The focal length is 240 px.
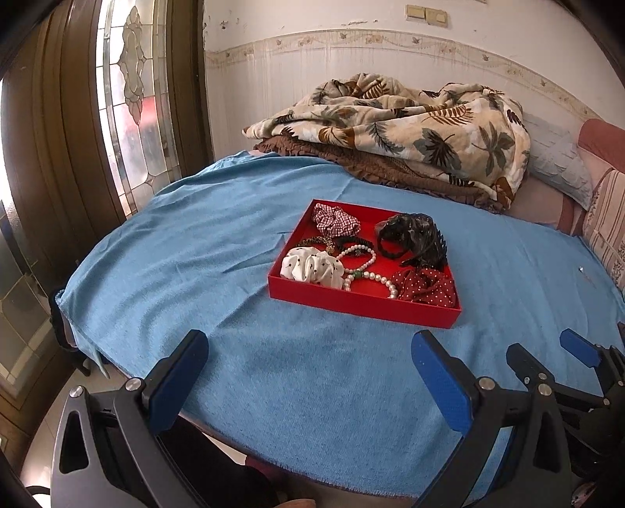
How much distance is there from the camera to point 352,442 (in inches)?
6.64

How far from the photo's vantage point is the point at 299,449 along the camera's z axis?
0.549 feet

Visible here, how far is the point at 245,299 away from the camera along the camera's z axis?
0.930 ft

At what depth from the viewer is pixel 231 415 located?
7.41 inches

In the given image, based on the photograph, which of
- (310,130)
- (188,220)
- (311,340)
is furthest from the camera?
(310,130)

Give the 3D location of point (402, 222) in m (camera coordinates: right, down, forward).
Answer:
(0.150, -0.064, 0.367)

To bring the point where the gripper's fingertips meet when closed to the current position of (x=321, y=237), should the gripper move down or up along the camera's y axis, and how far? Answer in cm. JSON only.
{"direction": "up", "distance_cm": 7.6}

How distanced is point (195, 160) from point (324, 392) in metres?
1.20

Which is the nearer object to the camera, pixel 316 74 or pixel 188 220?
pixel 188 220

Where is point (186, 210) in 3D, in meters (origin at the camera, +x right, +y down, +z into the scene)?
(-0.292, -0.122, 0.501)

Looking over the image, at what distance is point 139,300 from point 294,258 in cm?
23.6

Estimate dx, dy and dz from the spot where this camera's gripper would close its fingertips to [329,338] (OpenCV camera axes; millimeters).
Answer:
(20, 47, 118)

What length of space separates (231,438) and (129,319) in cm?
21.3

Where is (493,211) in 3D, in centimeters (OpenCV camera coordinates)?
(54.8, -15.1, 55.5)

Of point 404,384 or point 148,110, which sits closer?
point 404,384

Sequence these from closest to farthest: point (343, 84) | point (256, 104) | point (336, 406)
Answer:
point (336, 406)
point (343, 84)
point (256, 104)

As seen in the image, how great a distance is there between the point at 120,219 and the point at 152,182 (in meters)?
0.22

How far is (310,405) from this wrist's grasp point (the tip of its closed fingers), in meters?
0.12

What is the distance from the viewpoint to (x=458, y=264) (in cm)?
36.4

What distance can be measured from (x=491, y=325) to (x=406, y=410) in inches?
7.18

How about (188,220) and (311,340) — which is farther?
(188,220)

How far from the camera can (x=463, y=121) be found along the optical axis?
19.46 inches

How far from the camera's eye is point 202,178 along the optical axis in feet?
2.07

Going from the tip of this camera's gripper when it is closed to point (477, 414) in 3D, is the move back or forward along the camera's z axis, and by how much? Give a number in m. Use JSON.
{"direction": "back", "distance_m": 0.081}

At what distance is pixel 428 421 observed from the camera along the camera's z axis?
0.561 ft

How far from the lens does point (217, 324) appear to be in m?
0.25

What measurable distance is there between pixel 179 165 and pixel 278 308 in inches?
40.82
